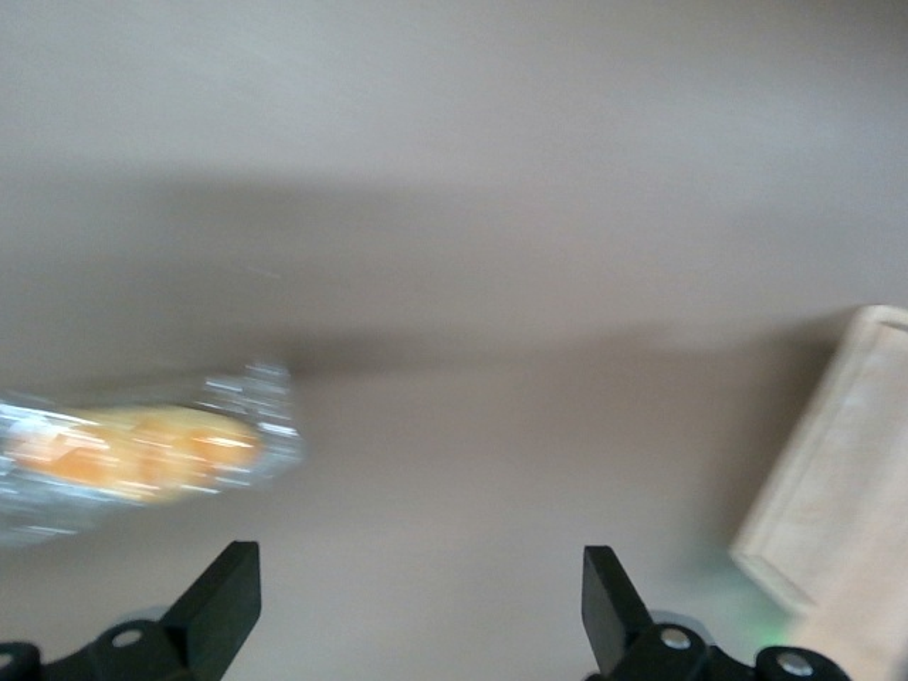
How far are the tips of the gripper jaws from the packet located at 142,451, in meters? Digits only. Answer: 0.281
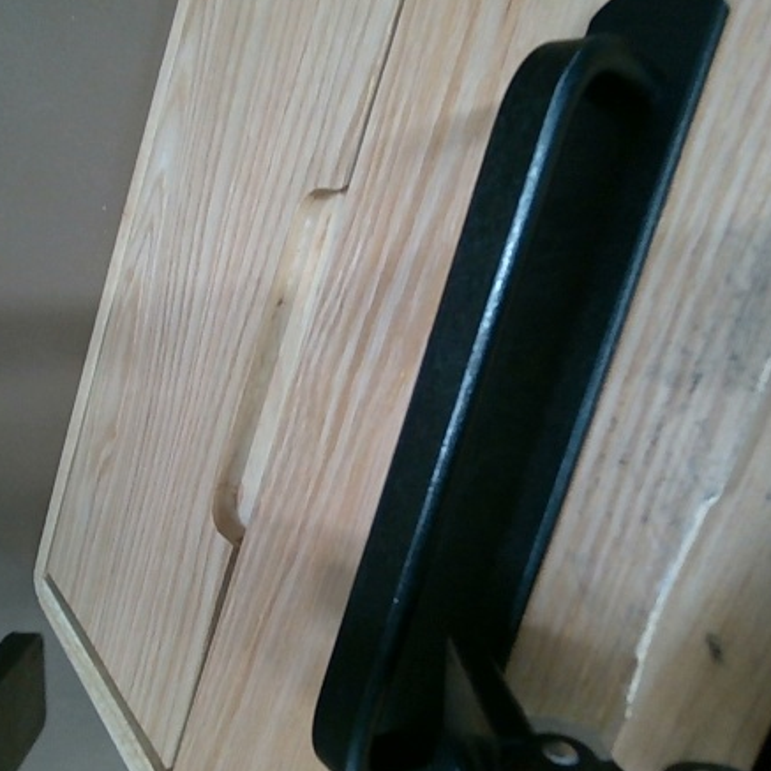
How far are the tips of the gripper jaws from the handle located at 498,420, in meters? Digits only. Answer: 0.079
